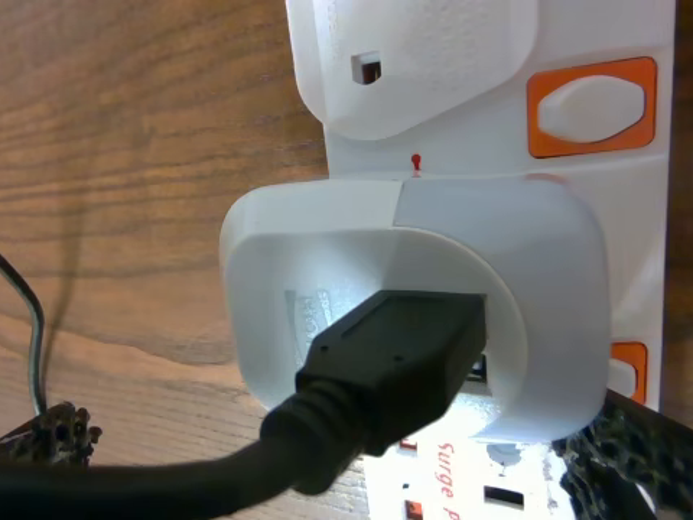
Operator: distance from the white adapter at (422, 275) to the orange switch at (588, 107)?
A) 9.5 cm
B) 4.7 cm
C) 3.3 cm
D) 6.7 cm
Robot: B
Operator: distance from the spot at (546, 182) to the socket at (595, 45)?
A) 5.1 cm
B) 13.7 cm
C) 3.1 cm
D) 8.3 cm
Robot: C
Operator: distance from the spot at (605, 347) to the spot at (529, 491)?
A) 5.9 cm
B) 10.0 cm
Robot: A
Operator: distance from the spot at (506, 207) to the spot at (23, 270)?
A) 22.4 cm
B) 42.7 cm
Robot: A
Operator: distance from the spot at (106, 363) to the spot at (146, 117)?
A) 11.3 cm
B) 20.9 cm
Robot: A
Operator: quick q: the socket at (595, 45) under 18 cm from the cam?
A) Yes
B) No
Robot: A
